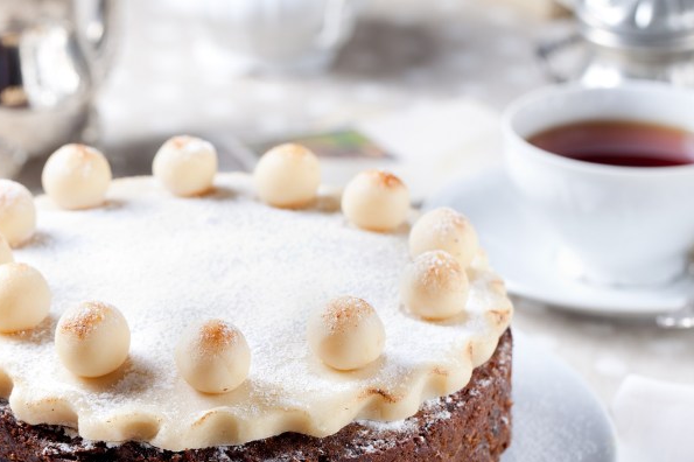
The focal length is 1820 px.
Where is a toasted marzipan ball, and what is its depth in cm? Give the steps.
Position in the image: (347, 334)
Endpoints: (308, 328), (385, 338)
Span in the image = √((385 - 308)² + (338 - 328)²) = 78 px
True span ≈ 2.4 cm
Distance from the camera = focal length × true span / span in the image = 1820 × 2.4 / 78 = 56.0 cm
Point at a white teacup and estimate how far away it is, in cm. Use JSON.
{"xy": [629, 196], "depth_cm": 74.3}
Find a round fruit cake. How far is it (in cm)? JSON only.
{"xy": [211, 362], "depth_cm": 55.4}
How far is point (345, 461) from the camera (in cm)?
56.7
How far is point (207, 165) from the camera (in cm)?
68.9
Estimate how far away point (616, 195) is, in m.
0.744
